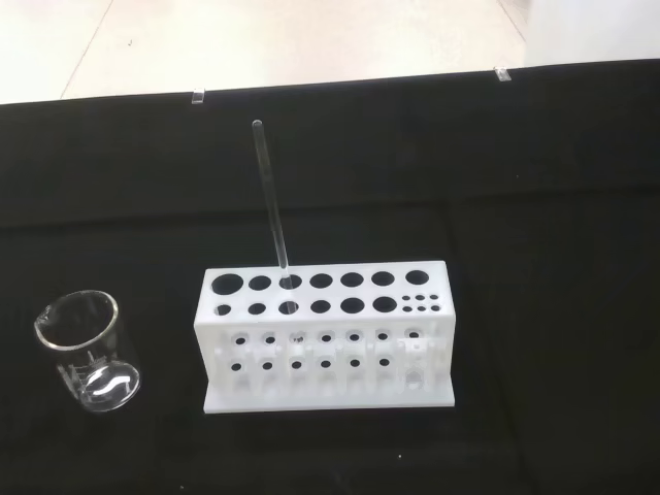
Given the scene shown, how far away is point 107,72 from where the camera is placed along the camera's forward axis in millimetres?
2186

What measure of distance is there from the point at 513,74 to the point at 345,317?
68.1 cm

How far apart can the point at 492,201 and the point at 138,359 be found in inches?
18.32

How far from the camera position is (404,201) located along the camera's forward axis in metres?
0.811

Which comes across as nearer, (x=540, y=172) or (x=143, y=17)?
(x=540, y=172)

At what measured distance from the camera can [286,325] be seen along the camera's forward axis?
54.9cm

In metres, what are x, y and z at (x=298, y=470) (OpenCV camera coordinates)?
(-0.029, 0.190, 0.539)

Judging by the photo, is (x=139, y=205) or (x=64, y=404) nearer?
(x=64, y=404)

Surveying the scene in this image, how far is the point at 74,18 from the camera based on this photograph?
2545 millimetres

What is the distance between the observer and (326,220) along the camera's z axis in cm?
79.0

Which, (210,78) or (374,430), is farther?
(210,78)

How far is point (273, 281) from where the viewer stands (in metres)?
0.583

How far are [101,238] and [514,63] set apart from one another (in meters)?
1.731

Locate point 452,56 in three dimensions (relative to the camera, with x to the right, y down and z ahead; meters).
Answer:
(0.410, -0.664, 2.185)

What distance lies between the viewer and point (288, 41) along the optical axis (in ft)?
7.616

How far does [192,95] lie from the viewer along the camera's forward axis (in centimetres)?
104.3

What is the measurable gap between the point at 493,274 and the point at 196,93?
603mm

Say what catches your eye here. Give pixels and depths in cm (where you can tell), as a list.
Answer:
- rod [271, 200]
- rack [325, 345]: 56.3 cm
